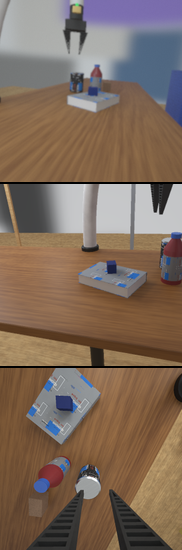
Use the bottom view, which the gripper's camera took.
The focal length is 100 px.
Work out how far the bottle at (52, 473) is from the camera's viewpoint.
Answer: Approximately 25.0 centimeters
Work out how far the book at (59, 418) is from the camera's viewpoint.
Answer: Approximately 30.3 centimeters
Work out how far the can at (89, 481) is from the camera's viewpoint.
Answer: Approximately 27.2 centimeters
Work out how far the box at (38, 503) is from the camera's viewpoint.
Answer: Approximately 36.4 centimeters
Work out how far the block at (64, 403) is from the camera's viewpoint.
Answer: Approximately 26.2 centimeters
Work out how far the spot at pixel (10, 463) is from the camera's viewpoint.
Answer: Approximately 38.4 centimeters
